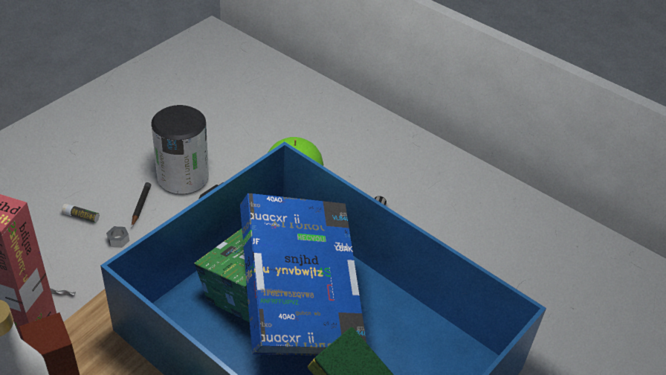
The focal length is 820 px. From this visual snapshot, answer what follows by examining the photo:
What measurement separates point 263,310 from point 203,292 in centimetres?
17.6

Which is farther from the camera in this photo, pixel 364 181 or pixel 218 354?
pixel 364 181

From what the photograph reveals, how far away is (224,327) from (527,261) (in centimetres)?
42.2

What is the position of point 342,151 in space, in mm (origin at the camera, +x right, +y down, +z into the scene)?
(14, -56, 1268)

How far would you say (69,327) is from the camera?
3.280 feet

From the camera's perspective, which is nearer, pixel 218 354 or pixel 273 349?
pixel 273 349

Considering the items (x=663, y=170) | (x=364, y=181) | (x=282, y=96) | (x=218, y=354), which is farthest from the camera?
(x=282, y=96)

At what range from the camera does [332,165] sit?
1.243 metres

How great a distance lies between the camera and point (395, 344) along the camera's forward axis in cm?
101.0

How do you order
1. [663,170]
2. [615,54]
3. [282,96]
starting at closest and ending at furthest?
[663,170], [282,96], [615,54]

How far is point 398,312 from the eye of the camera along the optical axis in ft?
3.431

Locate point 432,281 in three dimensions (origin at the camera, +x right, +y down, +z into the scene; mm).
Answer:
(124, 117, 1022)

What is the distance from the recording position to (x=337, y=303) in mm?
943

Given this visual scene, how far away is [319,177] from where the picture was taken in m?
1.072

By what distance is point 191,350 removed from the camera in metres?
0.866

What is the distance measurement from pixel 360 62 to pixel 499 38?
278mm

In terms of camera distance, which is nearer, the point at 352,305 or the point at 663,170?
the point at 352,305

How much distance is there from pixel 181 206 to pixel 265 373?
30.3cm

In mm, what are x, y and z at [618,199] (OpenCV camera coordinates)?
(413, 18, 1192)

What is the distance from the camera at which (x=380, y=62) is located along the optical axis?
135.3 cm

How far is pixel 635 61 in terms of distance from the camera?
103.83 inches

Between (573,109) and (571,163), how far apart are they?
9.1cm

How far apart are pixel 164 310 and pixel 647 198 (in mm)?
680
